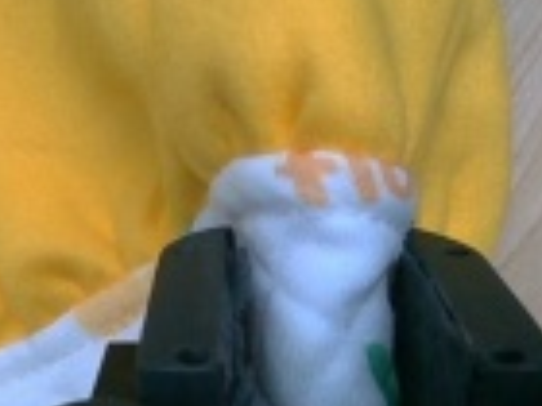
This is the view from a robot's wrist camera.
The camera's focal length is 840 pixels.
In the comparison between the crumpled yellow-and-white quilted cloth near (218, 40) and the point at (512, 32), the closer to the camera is the crumpled yellow-and-white quilted cloth near (218, 40).
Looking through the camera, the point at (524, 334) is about 0.08m away.
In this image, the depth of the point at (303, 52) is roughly 0.10m.
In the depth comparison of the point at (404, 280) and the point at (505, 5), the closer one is the point at (404, 280).
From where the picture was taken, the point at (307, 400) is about 0.09m away.
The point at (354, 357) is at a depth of 0.09m.
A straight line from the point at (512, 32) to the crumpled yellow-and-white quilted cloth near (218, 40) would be 0.13m long.
